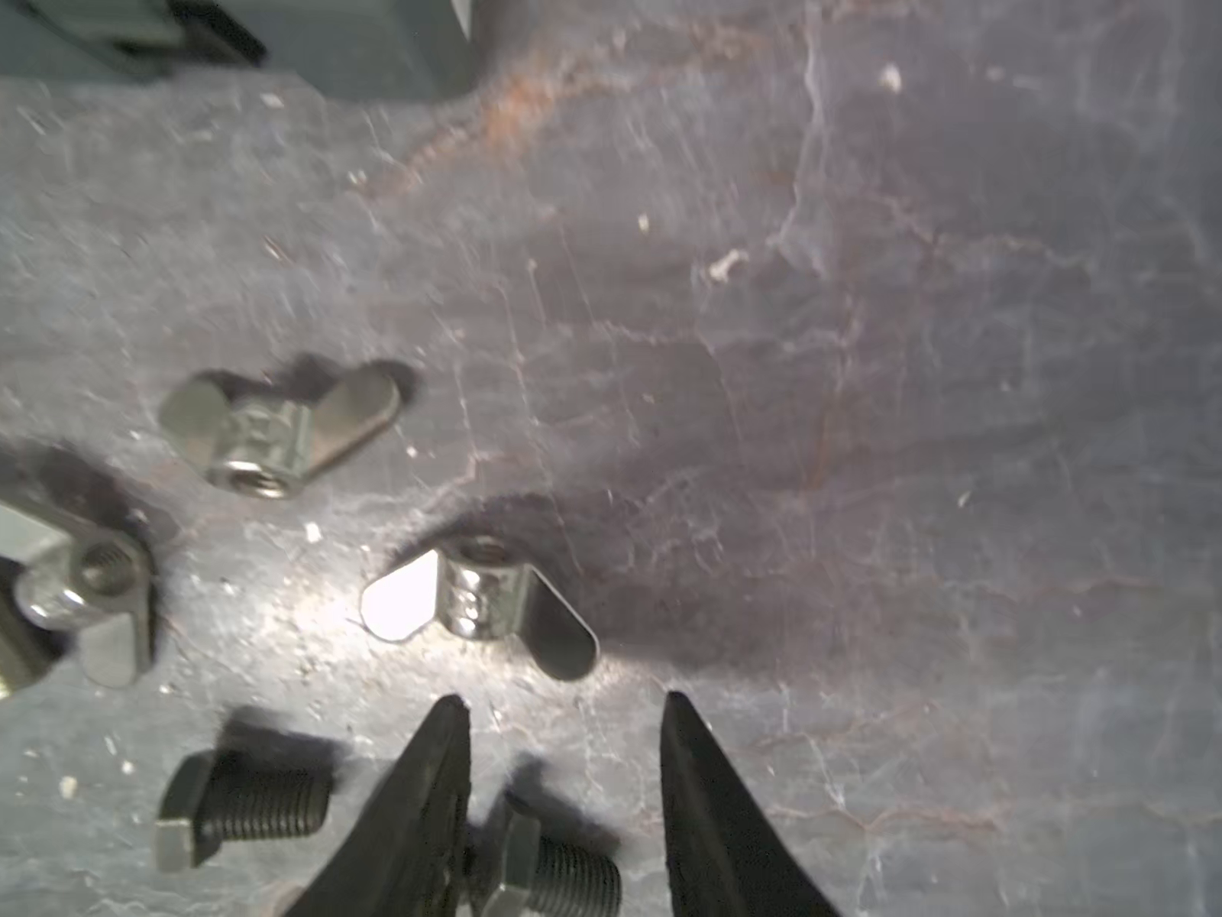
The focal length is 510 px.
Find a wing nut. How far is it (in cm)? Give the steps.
Position in the image: (480, 606)
Edges: (378, 576), (587, 623)
Size in pixels = √((587 − 378)² + (623 − 576)²) = 214 px
Actual size ≈ 5.0 cm
Distance = focal length × actual size ÷ size in pixels = 510 × 5.0 ÷ 214 = 11.9 cm
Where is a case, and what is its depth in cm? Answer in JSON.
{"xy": [337, 49], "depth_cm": 8.6}
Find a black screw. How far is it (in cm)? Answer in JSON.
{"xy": [551, 870], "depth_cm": 11.8}
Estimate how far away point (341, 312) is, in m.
0.119
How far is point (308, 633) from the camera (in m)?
0.130
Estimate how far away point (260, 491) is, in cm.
11.4
